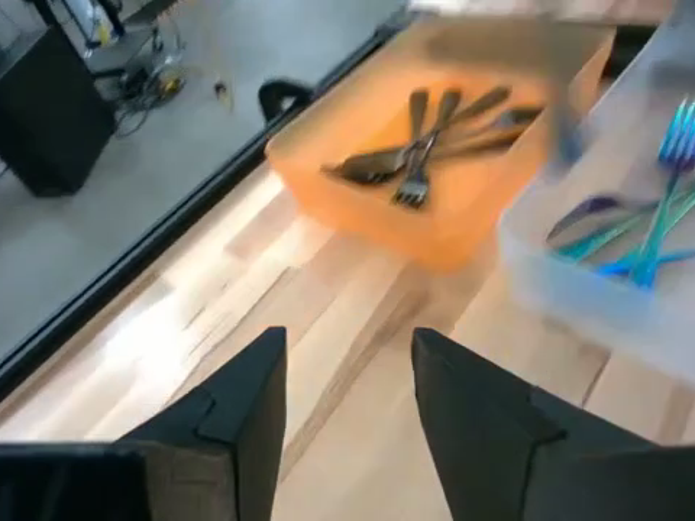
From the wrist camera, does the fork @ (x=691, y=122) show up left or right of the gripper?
Right
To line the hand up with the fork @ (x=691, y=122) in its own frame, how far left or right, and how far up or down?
Right 0.261 m, then up 0.038 m
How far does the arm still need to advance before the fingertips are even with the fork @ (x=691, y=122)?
0.249 m
